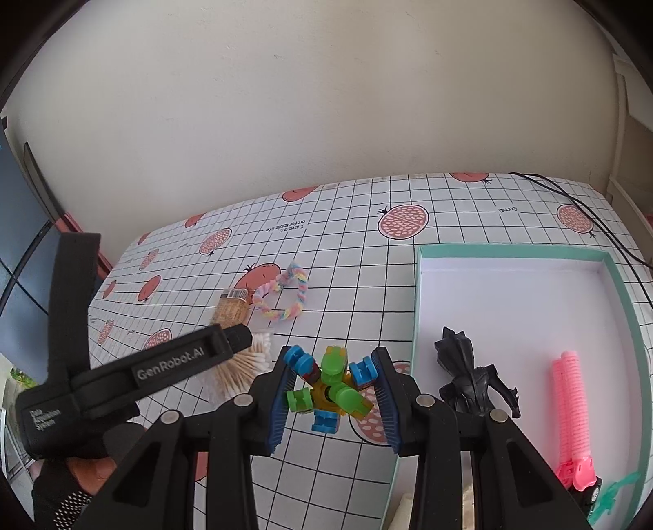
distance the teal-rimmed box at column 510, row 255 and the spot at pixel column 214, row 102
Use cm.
55.9 cm

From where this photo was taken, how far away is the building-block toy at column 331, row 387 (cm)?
9.7 cm

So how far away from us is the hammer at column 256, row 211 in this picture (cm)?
not visible

